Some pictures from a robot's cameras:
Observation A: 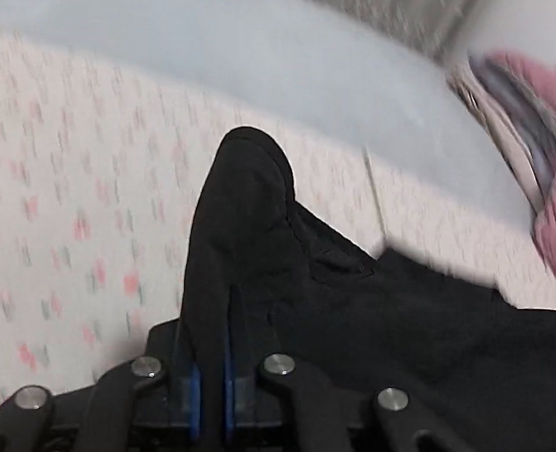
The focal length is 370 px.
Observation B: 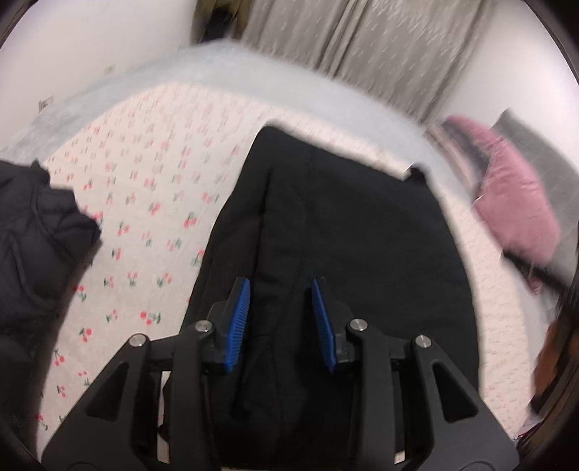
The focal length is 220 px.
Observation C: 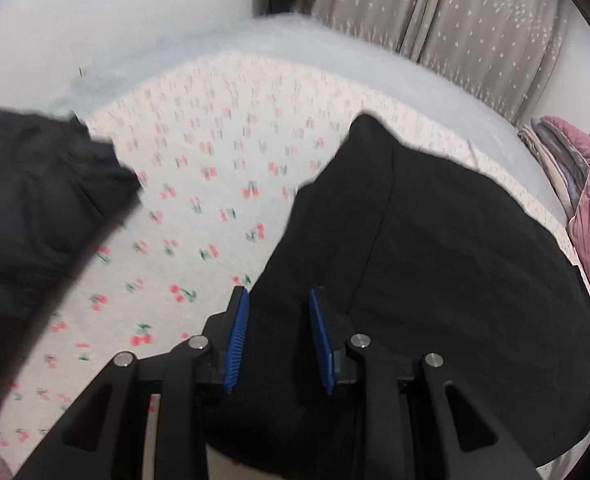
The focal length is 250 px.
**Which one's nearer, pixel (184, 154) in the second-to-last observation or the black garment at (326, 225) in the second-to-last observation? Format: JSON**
{"estimate": "black garment at (326, 225) in the second-to-last observation"}

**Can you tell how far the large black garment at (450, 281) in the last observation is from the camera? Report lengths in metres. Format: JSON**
{"estimate_m": 0.190}

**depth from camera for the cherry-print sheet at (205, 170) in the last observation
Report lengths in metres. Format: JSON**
{"estimate_m": 0.239}

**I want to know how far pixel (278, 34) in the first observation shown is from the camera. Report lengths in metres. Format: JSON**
{"estimate_m": 0.834}

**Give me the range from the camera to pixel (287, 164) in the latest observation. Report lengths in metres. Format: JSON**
{"estimate_m": 0.267}

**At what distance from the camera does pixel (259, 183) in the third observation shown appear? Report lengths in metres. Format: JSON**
{"estimate_m": 0.242}

